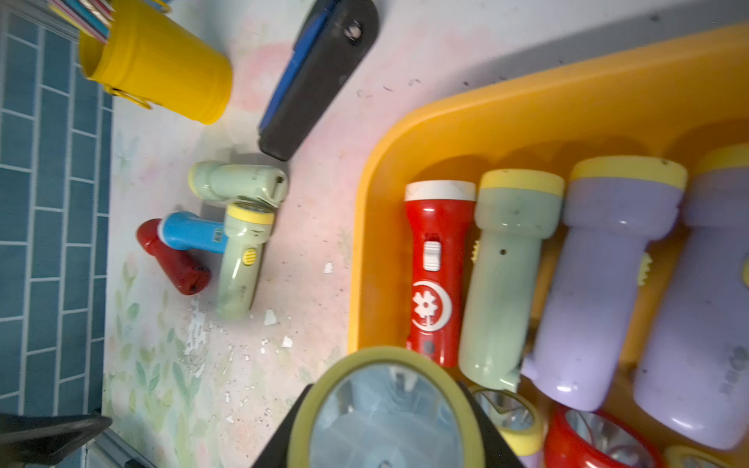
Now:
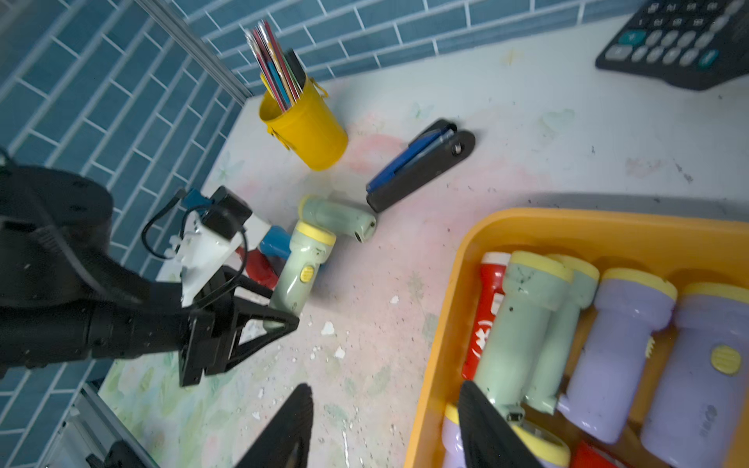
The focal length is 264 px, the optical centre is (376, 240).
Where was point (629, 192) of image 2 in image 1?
[608, 18]
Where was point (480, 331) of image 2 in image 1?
[417, 295]
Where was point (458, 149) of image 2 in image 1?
[355, 31]
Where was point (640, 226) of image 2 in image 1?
[623, 76]
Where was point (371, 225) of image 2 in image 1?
[278, 180]
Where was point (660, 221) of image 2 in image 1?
[659, 56]
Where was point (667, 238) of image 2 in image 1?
[672, 83]
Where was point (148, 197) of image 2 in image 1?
[50, 218]
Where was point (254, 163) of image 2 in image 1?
[147, 136]
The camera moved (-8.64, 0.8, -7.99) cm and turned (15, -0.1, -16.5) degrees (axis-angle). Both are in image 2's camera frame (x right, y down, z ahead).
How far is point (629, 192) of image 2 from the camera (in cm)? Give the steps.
Same point in image 1: (608, 18)
Lens distortion: small, but non-square pixels can throw off triangulation
Estimated depth ≈ 27.2 cm
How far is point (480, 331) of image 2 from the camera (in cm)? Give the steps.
Same point in image 1: (417, 295)
Lens distortion: small
With the camera's turn undone = (417, 295) rotated by (-15, 0.1, 16.5) degrees = (392, 383)
Shift in x = 392 - 480 = -88 px
Pixels from centre = 392 - 376 = 16 px
Depth = (focal length * move right - pixels from centre * move ahead) / shift = (264 * (-8.64) - 16 * (-7.99)) / (-88) = (-2280.96 - (-127.84)) / (-88) = -2153.12 / (-88) = 24.5 cm
